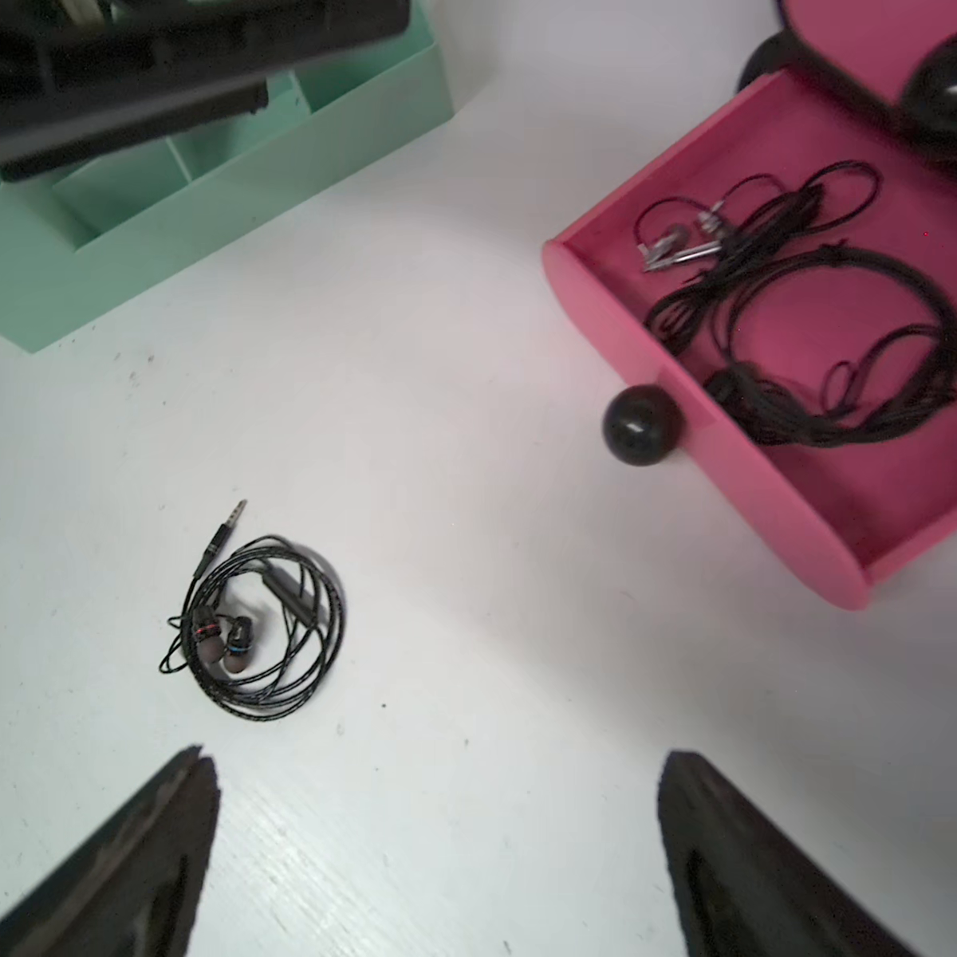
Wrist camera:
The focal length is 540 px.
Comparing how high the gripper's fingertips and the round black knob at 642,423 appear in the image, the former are lower.
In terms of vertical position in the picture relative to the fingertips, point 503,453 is further up.
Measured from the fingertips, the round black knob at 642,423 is 15.7 centimetres away.
